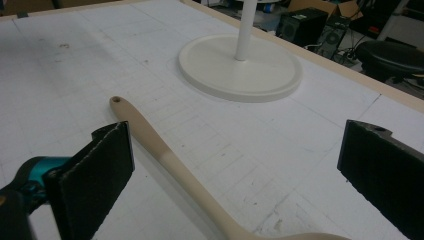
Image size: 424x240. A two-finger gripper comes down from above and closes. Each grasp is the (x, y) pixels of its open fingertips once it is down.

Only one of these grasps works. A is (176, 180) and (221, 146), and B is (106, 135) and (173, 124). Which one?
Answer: B

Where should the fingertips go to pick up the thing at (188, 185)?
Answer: [[138, 159], [172, 139]]

